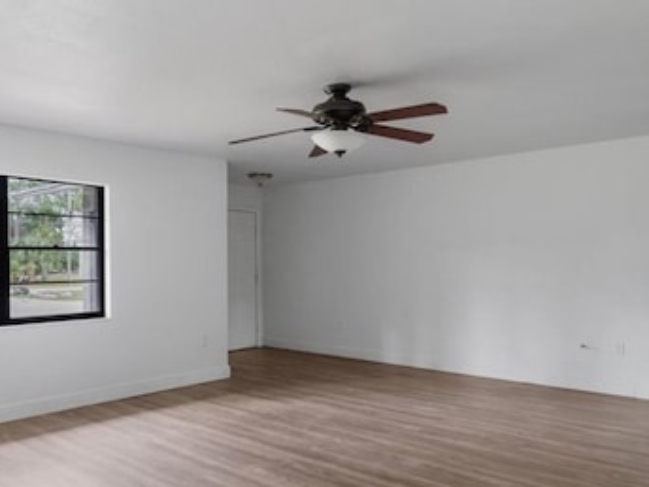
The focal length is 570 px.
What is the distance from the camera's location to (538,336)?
6.31 meters

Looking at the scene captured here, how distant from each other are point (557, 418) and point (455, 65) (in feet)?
10.2

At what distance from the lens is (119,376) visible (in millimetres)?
5377

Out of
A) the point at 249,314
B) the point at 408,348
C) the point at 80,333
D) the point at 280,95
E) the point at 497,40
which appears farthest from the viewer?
the point at 249,314

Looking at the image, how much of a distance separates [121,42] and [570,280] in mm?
4980

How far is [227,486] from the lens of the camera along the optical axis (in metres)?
3.28

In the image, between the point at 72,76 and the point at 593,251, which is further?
the point at 593,251

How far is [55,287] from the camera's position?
16.6ft

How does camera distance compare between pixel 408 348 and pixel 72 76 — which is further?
pixel 408 348

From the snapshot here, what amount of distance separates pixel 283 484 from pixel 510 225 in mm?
4265

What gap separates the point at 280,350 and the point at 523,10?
256 inches

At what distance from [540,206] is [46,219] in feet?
16.4

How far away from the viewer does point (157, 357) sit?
5.72m

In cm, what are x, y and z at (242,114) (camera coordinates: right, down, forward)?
(-65, -99, 447)

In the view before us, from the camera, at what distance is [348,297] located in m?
7.94

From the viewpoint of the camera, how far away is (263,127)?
4.93 m

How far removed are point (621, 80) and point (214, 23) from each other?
8.86 feet

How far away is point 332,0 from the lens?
2.62 m

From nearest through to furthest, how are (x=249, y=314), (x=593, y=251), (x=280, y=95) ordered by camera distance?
(x=280, y=95) → (x=593, y=251) → (x=249, y=314)

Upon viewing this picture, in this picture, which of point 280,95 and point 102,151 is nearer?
point 280,95

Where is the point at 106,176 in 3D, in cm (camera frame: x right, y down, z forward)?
(-208, -63, 532)

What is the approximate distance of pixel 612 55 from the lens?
3485 millimetres

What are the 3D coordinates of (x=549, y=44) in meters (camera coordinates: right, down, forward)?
(1.19, -1.06, 3.26)
